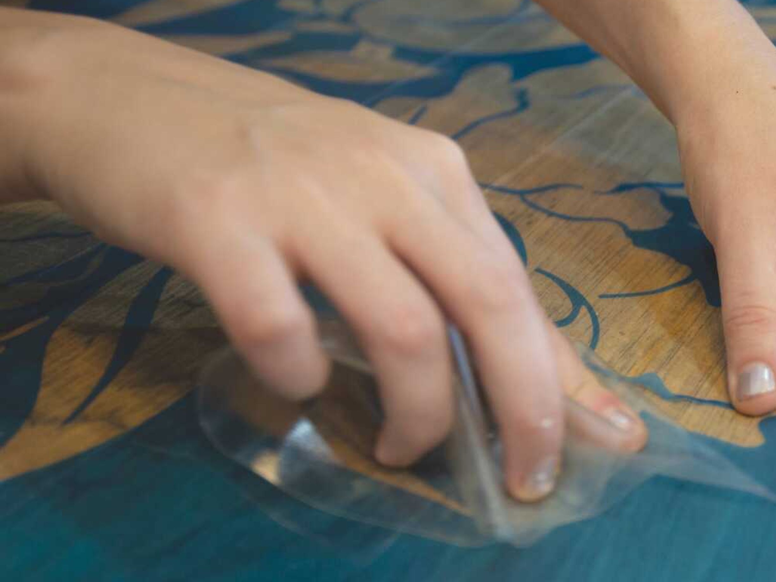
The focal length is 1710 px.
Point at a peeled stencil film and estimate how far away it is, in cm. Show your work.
Location: (451, 468)
Edges: (203, 429), (772, 497)
Apparent size = √((772 - 203)² + (497 - 429)²) = 573 px
True size ≈ 19.0 cm
Depth = focal length × true size / apparent size = 1710 × 19.0 / 573 = 56.7 cm
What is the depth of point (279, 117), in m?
0.546
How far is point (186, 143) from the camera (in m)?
0.532
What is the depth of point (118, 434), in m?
0.588
